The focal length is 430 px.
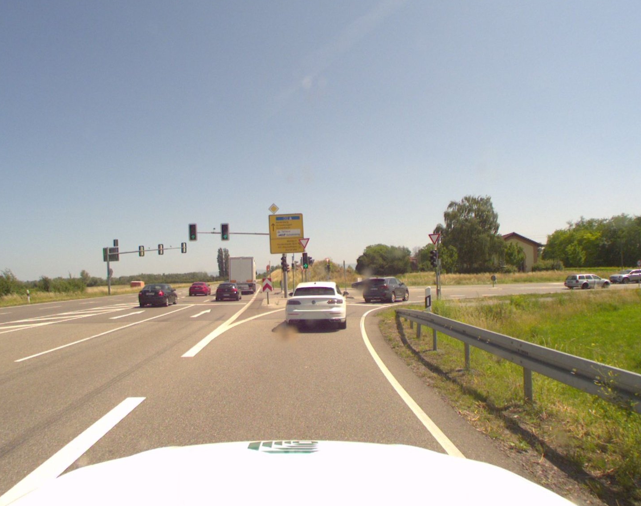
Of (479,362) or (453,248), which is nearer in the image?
(479,362)

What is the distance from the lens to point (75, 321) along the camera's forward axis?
16239mm

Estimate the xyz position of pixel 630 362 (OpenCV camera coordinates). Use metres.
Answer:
(10.28, 3.67, 15.52)

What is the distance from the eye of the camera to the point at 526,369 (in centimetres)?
533

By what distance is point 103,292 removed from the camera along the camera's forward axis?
172 ft

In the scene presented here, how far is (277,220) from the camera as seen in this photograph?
33.5m

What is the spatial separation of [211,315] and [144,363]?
11060 mm

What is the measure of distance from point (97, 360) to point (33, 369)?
116 centimetres

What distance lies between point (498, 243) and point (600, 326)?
62390mm

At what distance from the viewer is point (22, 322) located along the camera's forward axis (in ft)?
53.1

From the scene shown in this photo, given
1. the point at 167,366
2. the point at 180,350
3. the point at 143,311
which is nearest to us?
the point at 167,366

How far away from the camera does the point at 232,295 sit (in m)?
31.4

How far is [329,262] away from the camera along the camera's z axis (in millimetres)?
78425

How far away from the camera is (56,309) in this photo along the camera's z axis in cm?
2449

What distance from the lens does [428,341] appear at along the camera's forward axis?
10425 mm

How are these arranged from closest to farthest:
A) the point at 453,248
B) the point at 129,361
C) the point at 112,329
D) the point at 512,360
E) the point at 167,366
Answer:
the point at 512,360 < the point at 167,366 < the point at 129,361 < the point at 112,329 < the point at 453,248

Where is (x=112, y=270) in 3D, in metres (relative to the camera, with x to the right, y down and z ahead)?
(-27.05, 2.17, 53.16)

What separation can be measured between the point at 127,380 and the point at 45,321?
522 inches

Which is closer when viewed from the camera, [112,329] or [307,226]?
[112,329]

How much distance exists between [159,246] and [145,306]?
30.5m

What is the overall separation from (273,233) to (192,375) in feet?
88.7

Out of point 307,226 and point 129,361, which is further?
point 307,226

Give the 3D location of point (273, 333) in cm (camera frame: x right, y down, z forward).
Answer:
(-137, 223, 1183)
